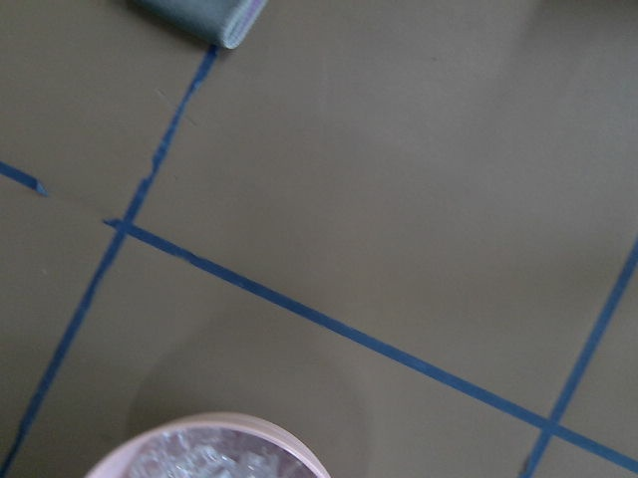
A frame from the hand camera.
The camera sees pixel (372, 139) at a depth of 395 mm.
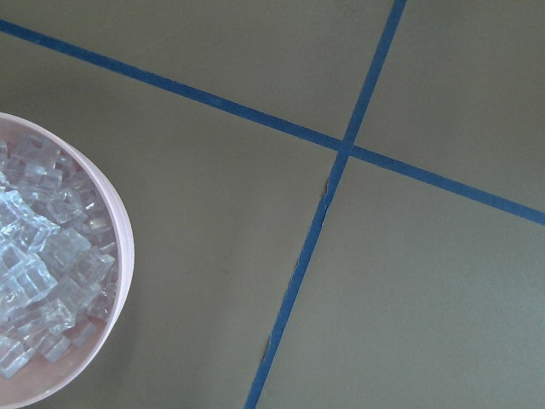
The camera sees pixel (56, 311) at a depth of 295 mm.
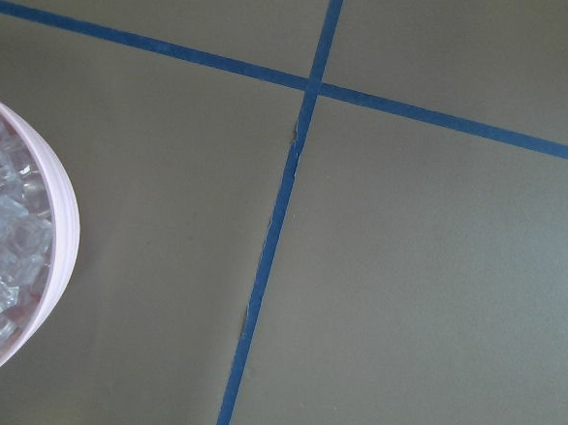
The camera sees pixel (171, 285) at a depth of 357 mm.
